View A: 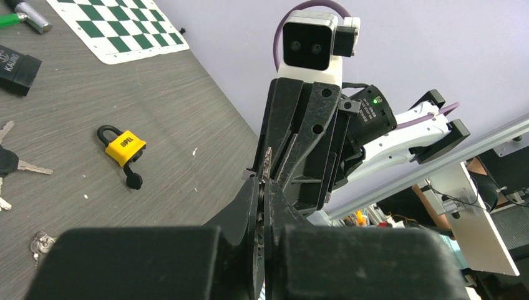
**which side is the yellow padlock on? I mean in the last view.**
Left

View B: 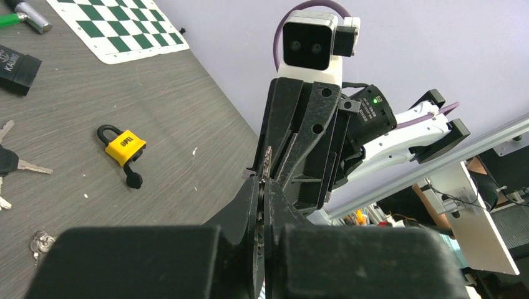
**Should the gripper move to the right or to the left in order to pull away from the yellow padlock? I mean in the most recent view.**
Right

